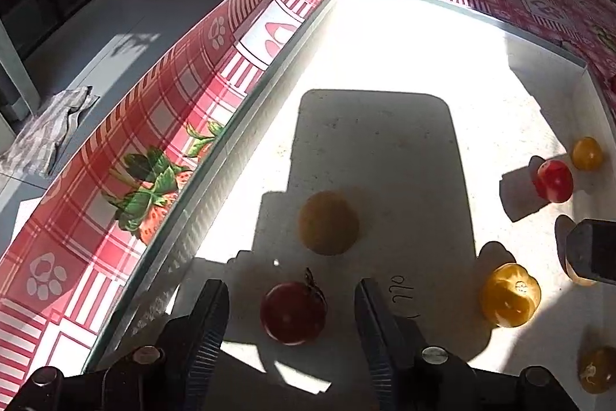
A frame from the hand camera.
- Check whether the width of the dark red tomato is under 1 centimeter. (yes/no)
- No.
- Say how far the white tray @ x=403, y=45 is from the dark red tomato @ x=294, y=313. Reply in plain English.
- Just about 20.2 centimeters.
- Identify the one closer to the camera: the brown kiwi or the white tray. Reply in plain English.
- The brown kiwi, by the look of it.
